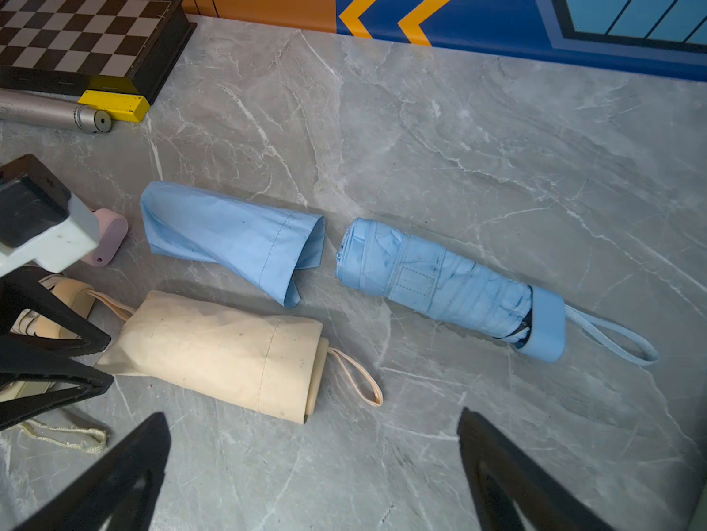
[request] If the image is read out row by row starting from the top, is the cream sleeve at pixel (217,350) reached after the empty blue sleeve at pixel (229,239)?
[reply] yes
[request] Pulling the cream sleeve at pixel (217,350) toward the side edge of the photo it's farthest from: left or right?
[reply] right
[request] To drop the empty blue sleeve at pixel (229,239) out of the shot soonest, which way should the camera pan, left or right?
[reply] right
